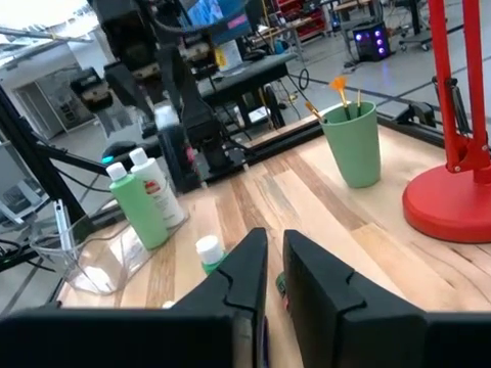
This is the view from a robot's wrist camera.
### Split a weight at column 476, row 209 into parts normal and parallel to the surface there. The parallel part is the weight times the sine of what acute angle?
4 degrees

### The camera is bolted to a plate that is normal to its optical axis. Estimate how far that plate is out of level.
65 degrees

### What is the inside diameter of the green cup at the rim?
0.07 meters

